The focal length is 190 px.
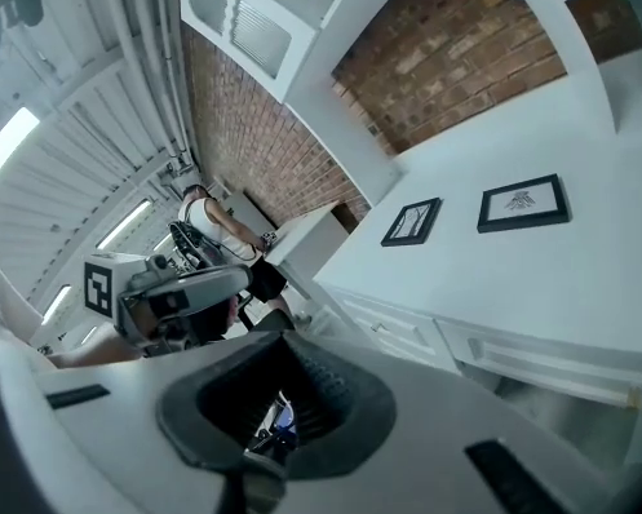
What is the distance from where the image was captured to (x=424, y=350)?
42.8cm

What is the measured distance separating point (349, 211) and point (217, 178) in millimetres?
2706

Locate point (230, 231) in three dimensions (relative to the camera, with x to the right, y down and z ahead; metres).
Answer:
(-0.632, -0.173, 1.268)

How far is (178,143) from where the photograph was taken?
1.91m

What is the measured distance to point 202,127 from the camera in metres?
1.76

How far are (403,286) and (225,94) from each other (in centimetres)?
172.5

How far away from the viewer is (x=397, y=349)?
591 mm

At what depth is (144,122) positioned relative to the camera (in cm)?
143.7

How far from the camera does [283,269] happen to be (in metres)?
1.33

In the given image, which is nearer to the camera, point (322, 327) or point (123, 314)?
point (123, 314)

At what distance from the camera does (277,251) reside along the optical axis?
1.38 m

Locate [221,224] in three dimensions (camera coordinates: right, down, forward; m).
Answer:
(-0.685, -0.224, 1.227)

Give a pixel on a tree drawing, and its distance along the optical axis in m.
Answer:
(411, 220), 0.478 m

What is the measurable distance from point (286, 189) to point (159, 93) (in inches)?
61.99

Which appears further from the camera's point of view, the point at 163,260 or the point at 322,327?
the point at 322,327

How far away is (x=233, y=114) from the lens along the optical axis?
1.26m

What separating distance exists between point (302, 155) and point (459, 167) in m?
0.99
